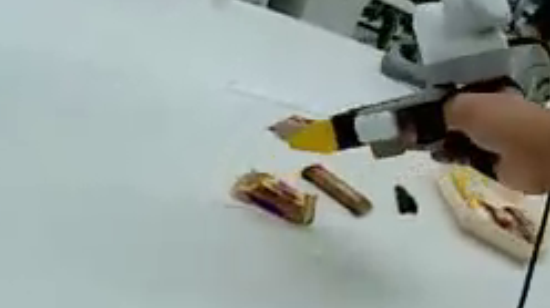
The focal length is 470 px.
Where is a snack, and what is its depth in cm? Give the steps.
Location: (262, 191)
Endpoints: (238, 180), (313, 212)
Span in the image = sqrt((313 - 238)**2 + (212 - 180)**2) = 82 px
Actual span ~ 8.0 cm
Distance from the camera = focal length * actual span / span in the image = 470 * 8.0 / 82 = 45.9 cm
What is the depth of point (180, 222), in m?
0.40
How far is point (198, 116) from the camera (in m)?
0.58
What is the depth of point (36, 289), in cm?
27.8
